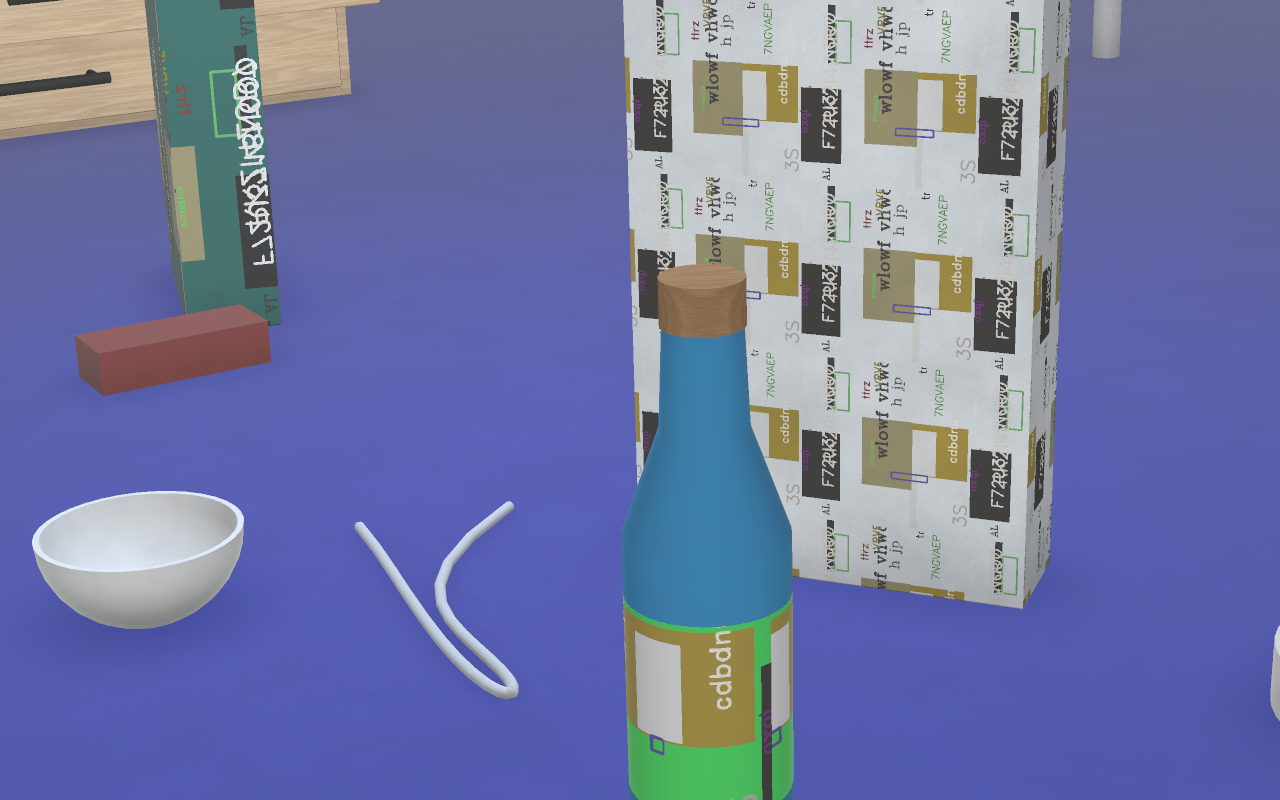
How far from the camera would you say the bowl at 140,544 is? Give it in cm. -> 108.0
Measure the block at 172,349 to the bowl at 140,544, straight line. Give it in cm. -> 30.6
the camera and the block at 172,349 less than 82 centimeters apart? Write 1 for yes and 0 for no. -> 0
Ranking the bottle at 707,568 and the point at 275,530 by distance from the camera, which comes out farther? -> point at 275,530
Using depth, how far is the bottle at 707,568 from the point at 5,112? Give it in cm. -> 146.9
